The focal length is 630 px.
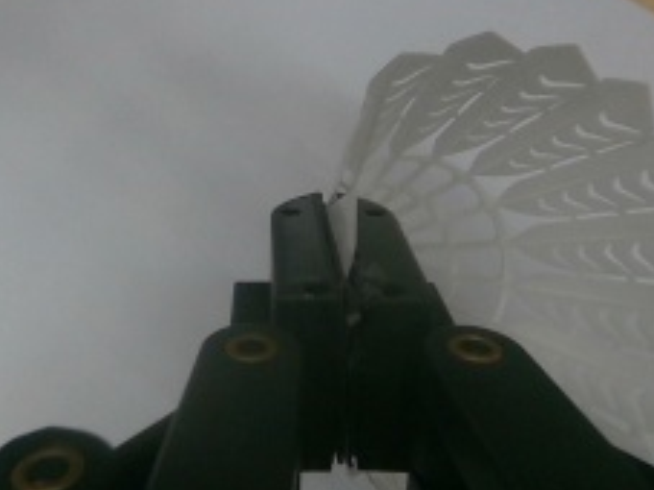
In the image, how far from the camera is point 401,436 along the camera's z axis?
0.081m

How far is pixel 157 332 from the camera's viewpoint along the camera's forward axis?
0.593 ft

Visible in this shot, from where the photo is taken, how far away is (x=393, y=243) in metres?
0.096

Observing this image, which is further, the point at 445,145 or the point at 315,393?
the point at 445,145

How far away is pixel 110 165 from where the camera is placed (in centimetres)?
19.6

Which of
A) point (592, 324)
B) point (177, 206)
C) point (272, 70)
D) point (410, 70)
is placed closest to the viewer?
point (410, 70)

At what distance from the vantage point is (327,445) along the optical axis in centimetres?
8.1

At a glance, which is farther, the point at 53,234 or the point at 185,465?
the point at 53,234

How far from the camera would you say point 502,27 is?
0.241 metres

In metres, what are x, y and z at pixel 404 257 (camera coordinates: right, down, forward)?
(0.011, 0.002, 0.092)

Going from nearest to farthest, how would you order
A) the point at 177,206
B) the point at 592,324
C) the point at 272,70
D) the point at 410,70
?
the point at 410,70, the point at 592,324, the point at 177,206, the point at 272,70

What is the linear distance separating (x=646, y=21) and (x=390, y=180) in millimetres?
152

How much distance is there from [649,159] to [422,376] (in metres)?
0.106

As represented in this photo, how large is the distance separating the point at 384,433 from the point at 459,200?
10.2 cm

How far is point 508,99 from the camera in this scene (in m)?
0.154

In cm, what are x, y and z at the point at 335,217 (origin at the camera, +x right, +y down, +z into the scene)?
(0.1, -0.5, 11.2)

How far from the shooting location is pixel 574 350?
171mm

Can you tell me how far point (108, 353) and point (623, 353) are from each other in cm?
13.8

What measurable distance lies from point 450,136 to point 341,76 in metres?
0.071

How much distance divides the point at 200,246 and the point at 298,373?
0.419ft

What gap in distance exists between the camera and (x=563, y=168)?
0.163 metres

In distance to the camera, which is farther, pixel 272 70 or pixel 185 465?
pixel 272 70

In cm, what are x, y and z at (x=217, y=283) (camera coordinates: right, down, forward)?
(-3.3, 1.2, 18.8)
